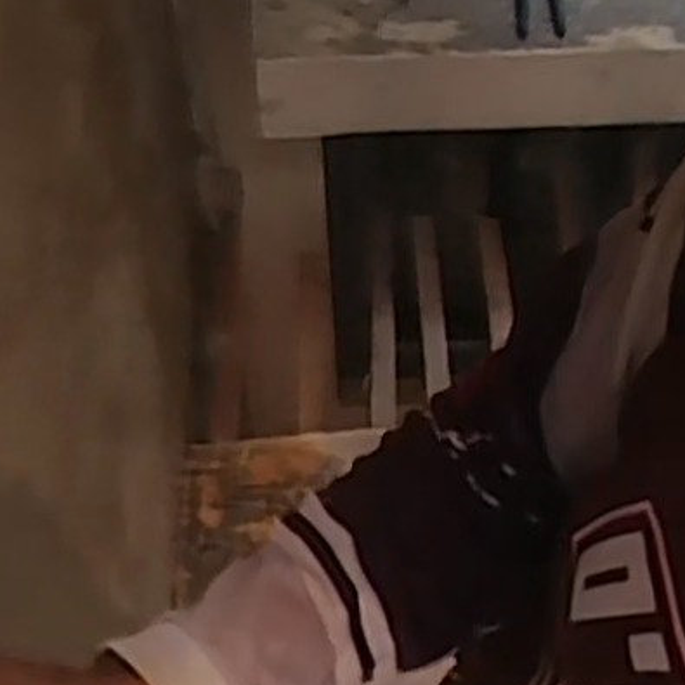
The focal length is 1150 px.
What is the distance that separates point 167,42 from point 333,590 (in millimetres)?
1353

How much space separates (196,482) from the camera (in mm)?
1580

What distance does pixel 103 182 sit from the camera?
1065mm

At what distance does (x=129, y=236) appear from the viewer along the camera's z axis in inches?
47.51

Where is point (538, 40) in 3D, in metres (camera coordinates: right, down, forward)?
(0.216, -0.333, 1.253)

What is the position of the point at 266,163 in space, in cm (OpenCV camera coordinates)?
(-11.9, -27.9, 178.6)

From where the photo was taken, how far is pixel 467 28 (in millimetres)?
1258

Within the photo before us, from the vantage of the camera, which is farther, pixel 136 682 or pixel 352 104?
pixel 352 104

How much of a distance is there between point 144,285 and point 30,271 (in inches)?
16.28

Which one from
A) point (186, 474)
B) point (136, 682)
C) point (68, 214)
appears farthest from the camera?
point (186, 474)

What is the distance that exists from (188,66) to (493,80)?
1.988 ft

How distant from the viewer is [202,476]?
1578 millimetres

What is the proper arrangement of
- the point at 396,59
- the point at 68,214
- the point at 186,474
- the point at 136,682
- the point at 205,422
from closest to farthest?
the point at 136,682
the point at 68,214
the point at 396,59
the point at 186,474
the point at 205,422

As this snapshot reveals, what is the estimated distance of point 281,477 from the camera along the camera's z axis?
1.585 metres

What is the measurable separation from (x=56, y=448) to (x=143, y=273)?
0.389 m

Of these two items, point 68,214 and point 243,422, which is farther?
point 243,422

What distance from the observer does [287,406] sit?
6.723ft

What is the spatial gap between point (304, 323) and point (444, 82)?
2.426ft

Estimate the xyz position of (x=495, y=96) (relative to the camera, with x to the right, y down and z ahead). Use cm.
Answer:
(17.6, -28.5, 131.5)

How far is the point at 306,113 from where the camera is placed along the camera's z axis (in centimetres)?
131.6

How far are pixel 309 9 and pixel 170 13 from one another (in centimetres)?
42.5

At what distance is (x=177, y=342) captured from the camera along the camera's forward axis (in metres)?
1.799

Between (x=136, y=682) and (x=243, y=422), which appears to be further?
(x=243, y=422)
